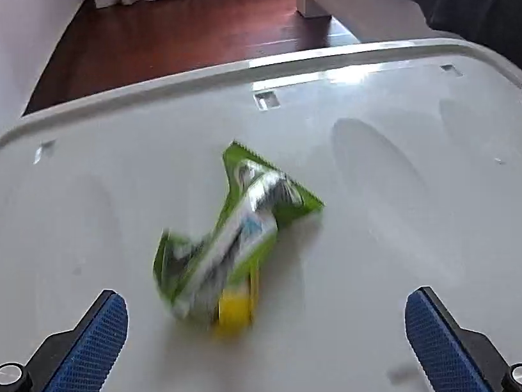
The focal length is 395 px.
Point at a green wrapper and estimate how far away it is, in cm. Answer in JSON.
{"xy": [230, 227], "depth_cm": 22.2}
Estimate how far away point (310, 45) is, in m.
1.285
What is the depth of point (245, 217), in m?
0.223
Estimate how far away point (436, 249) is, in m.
0.250
